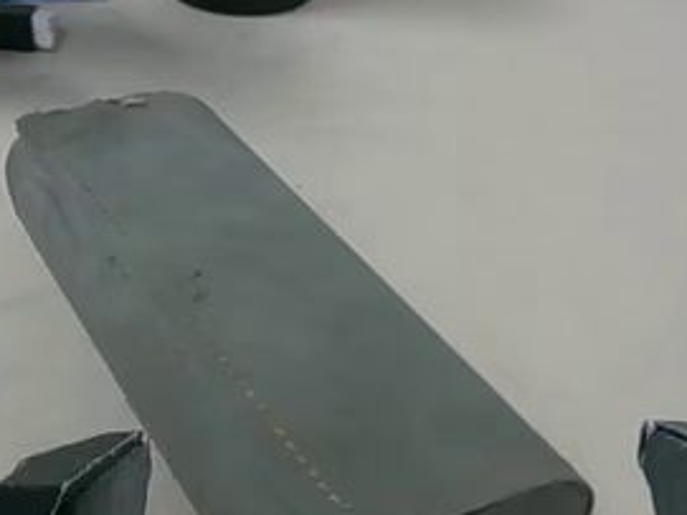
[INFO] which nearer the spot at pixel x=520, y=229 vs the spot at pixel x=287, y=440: the spot at pixel x=287, y=440
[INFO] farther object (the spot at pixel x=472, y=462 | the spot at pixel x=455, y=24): the spot at pixel x=455, y=24
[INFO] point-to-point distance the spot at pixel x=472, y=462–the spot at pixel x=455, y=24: 25.1 cm
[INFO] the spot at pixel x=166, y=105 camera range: 24.3 cm
